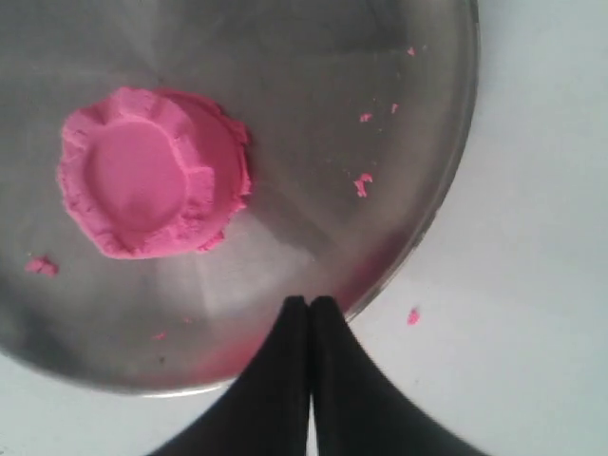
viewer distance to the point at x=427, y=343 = 18.0 cm.
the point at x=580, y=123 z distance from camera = 17.2 cm.
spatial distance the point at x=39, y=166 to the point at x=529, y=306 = 21.2 cm.
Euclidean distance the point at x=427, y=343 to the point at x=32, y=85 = 20.3 cm.
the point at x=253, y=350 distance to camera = 18.5 cm.
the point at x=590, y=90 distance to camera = 17.2 cm.
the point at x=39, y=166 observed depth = 21.1 cm.
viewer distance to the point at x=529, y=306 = 17.4 cm.
